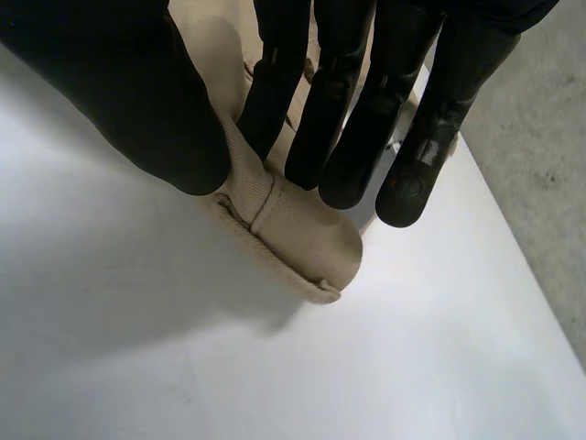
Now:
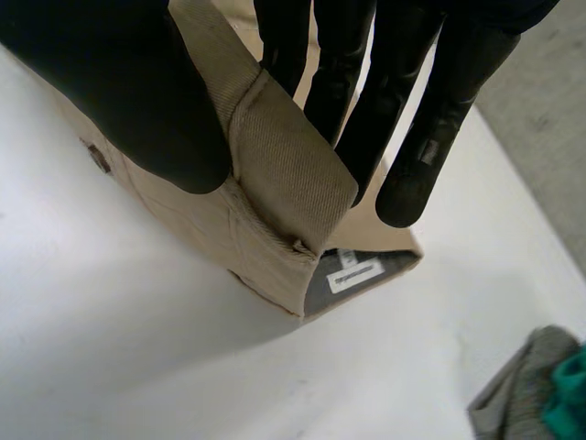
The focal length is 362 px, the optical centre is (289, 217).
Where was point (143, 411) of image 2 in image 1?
out of view
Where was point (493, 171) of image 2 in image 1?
[488, 228]
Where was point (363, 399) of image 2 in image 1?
out of view
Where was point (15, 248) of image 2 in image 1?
out of view
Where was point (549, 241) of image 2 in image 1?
[545, 325]
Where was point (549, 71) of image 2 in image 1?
[562, 120]
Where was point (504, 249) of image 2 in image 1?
[506, 329]
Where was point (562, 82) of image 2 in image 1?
[577, 136]
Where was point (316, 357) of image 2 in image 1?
out of view
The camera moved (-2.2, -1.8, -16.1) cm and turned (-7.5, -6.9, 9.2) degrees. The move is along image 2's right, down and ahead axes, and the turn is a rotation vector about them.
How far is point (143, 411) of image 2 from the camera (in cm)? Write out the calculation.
Match in image 1: out of view, so can't triangulate
Depth ~ 21.8 cm
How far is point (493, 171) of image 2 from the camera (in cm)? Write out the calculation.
Match in image 1: (488, 228)
Lens distortion: small
With the camera's turn undone = (488, 228) rotated by (7.5, 6.9, -9.2) degrees = (547, 141)
Shift in x = 547 - 493 = 54 px
Pixels from centre = 547 - 289 = 258 px
Depth = (focal length * move right - pixels from centre * move ahead) / shift = (362 * (-2.2) - 258 * (-16.1)) / 54 = (-796.4 - (-4153.8)) / 54 = 3357.4 / 54 = 62.2 cm
